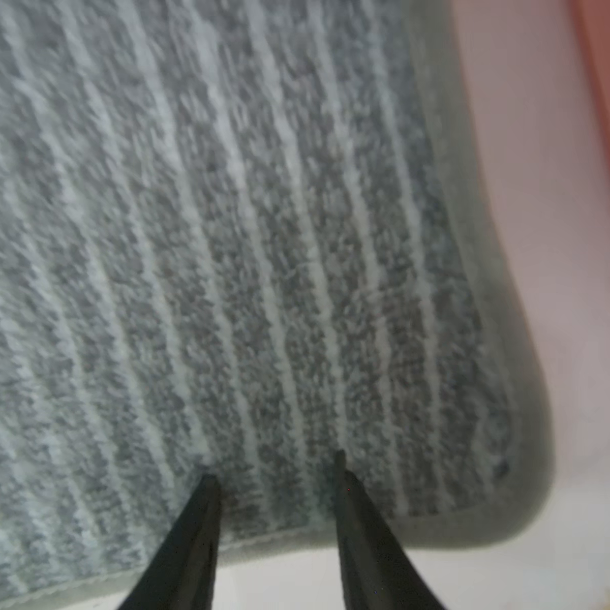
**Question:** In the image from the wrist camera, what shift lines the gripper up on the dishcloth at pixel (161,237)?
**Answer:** Go 0.029 m left and 0.063 m up.

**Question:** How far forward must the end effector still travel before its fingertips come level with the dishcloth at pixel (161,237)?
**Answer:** 0.020 m ahead.

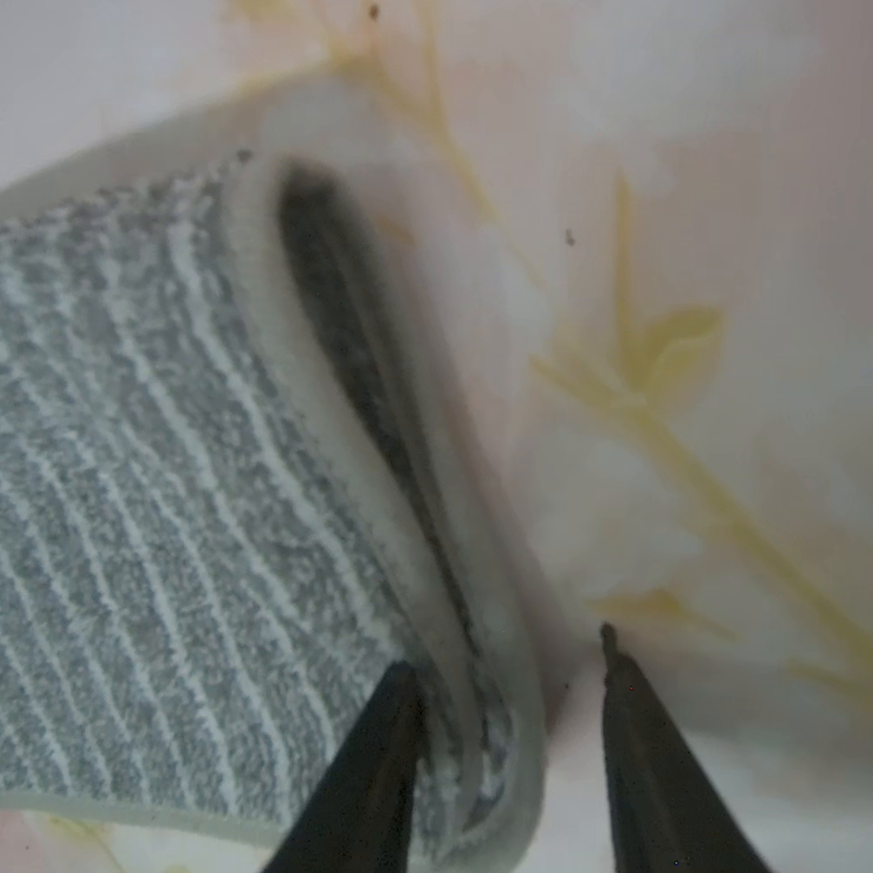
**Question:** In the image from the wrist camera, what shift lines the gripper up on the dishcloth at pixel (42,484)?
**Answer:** Go 0.090 m left and 0.019 m up.

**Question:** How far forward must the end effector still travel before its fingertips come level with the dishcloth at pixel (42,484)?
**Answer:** 0.028 m ahead.

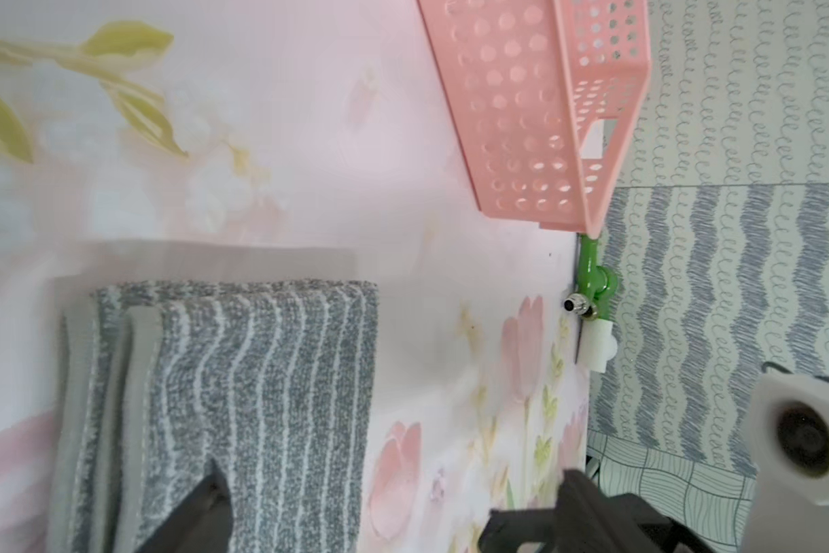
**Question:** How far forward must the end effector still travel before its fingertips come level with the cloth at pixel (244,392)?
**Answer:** 0.067 m ahead.

